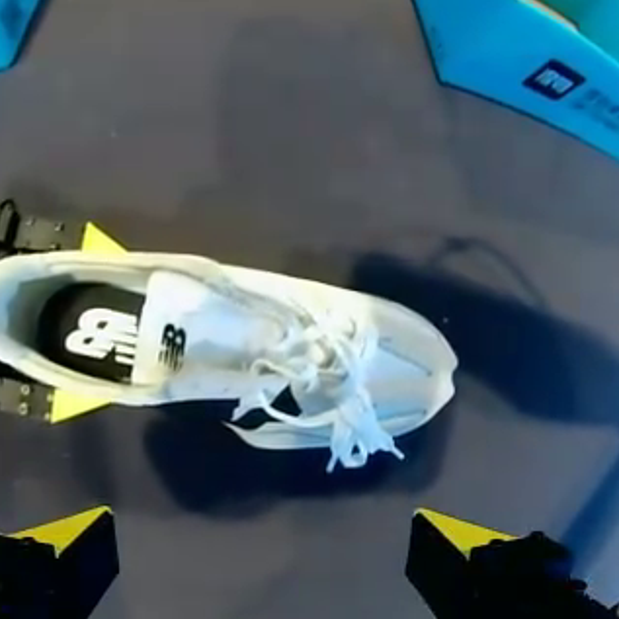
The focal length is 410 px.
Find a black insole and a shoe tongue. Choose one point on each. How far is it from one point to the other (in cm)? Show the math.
Black insole: at (86, 327), depth ≈ 22.6 cm
Shoe tongue: at (194, 327), depth ≈ 18.1 cm
Difference across the image ≈ 7.4 cm
Depth difference = 22.6 − 18.1 = 4.5 cm
Straight-line distance = √(difference across the image² + depth difference²) = √(7.4² + 4.5²) = 8.7 cm
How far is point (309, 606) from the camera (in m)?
0.293
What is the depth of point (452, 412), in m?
0.309
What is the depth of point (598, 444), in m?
0.343
